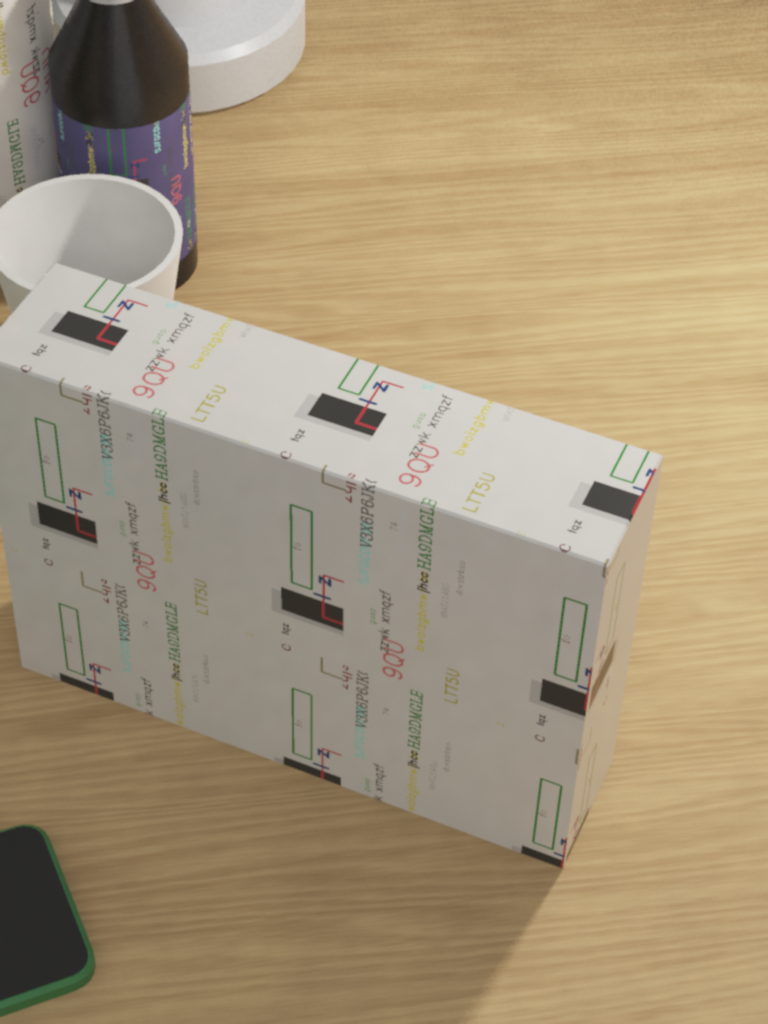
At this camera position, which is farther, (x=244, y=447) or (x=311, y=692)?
(x=311, y=692)

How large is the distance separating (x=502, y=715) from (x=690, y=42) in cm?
51.9

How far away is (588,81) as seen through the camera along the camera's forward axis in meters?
1.10

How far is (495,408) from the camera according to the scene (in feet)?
2.29

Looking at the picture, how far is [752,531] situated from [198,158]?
33.9 centimetres

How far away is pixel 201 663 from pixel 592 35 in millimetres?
492

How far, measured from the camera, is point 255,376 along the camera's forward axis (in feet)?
2.32

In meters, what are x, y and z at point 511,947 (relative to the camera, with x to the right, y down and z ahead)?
(0.044, 0.150, 0.748)

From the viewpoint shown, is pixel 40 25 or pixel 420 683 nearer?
pixel 420 683

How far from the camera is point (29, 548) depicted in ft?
2.53

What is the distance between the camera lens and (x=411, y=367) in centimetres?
94.8

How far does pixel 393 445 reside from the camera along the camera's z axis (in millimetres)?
686

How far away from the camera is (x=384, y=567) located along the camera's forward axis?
0.70 metres

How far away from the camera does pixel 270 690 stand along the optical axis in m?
0.77

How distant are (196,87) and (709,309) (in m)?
0.27

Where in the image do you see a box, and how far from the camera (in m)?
[321, 557], 0.707 m

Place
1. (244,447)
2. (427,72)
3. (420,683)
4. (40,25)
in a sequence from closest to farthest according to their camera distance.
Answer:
(244,447) → (420,683) → (40,25) → (427,72)

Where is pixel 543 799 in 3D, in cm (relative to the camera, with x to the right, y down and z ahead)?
(5.5, 9.9, 74.6)
